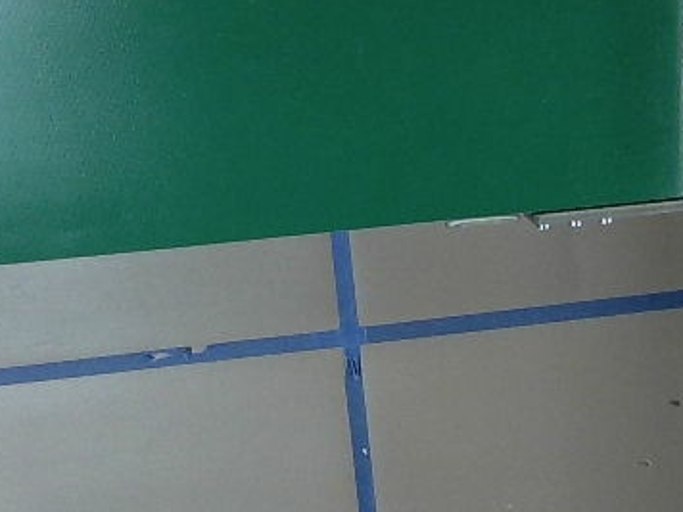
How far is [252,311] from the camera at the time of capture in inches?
19.08

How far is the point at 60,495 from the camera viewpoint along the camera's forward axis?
50.8 centimetres

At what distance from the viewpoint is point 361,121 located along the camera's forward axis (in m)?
0.392

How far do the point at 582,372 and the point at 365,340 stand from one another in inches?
4.78

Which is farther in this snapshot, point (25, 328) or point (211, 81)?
point (25, 328)

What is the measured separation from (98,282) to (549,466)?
271mm

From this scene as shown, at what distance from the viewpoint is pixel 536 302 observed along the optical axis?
486mm

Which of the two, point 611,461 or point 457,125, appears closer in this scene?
point 457,125

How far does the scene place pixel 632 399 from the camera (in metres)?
0.501

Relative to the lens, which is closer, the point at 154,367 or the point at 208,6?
the point at 208,6

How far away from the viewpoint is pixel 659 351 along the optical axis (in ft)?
1.623

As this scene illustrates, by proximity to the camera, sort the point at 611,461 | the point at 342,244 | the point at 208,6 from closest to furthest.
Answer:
the point at 208,6, the point at 342,244, the point at 611,461

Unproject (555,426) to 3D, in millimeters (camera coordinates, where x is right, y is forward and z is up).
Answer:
(120, 504, -96)

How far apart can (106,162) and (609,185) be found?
22.4cm

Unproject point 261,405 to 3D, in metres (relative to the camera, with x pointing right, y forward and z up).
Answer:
(-0.044, 0.497, -0.083)

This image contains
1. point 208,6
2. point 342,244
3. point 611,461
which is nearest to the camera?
point 208,6

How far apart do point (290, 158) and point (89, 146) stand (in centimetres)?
8.9

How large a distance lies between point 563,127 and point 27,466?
1.128 ft

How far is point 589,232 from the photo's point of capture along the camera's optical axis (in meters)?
0.478

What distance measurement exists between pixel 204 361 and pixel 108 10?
199 mm

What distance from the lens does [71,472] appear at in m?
0.505

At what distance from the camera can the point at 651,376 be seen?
1.633 feet

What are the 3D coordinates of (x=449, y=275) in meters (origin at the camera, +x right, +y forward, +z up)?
(0.058, 0.482, -0.010)
